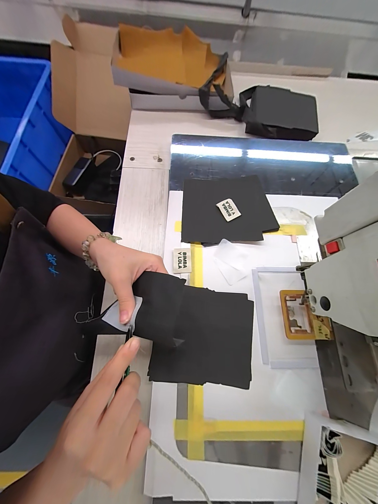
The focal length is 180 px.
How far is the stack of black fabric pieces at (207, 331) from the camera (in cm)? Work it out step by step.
Opposite edges: (152, 344), (252, 344)
Actual size: about 17.3 cm
Apparent size = 252 - 152 = 100 px
Depth = focal length * actual size / apparent size = 180 * 17.3 / 100 = 31.1 cm
